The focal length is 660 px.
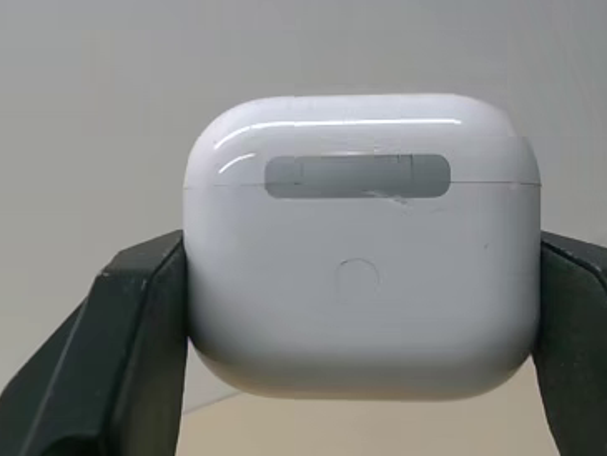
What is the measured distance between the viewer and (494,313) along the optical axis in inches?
3.33

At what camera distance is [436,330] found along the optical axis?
85mm

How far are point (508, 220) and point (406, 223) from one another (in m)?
0.013

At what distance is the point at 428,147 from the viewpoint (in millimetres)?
86

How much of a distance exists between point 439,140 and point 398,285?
20 millimetres

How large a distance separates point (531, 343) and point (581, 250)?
1.4 centimetres

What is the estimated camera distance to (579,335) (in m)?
0.078

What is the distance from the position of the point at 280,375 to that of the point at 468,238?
31 mm

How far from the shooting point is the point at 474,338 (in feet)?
0.278

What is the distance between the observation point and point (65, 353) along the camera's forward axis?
6.5 cm

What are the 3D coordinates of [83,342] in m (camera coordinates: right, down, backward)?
(-0.022, 0.012, -0.066)

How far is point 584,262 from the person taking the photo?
0.260 feet

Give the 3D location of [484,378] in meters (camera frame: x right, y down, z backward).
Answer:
(0.024, 0.020, -0.086)

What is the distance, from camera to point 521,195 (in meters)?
0.086
